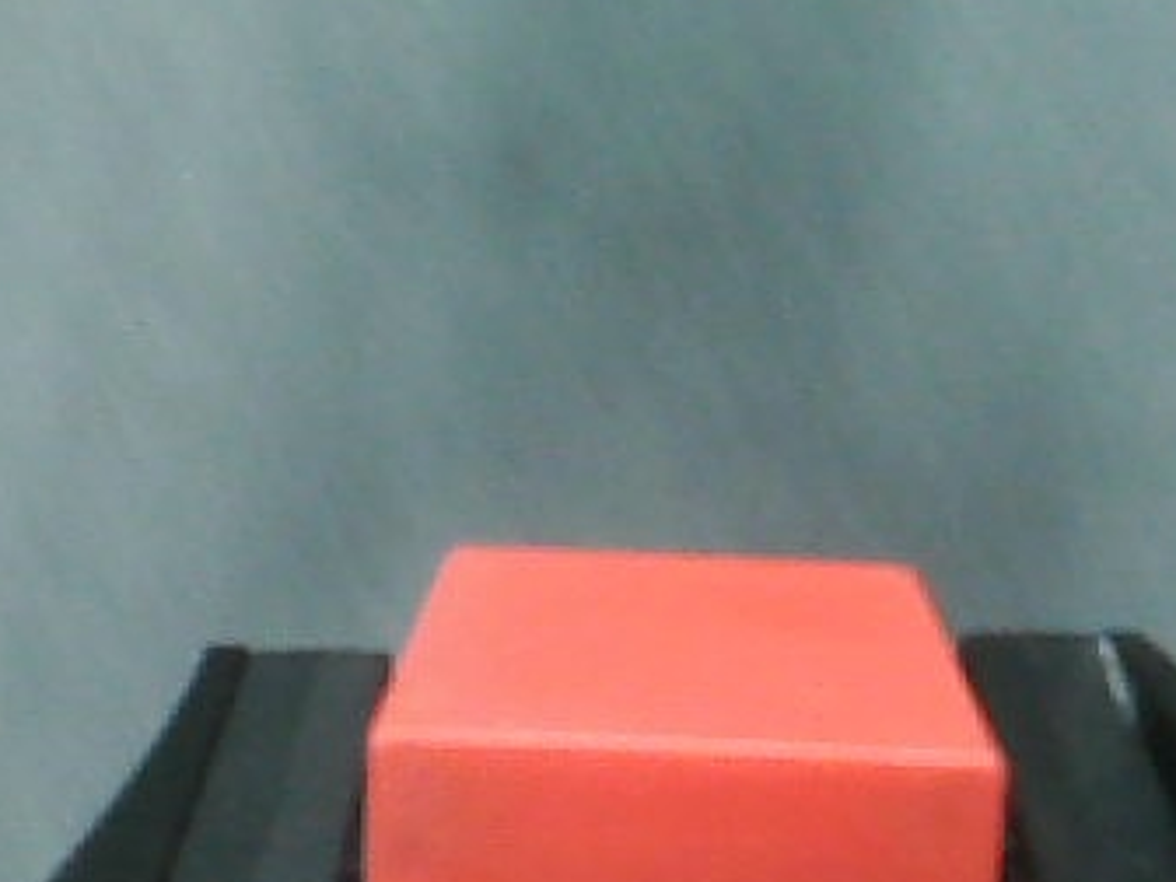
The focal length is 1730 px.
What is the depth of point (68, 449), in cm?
23.3
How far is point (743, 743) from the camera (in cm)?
9.2
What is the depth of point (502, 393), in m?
0.238
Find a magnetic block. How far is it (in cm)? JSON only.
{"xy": [691, 792], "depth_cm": 9.2}
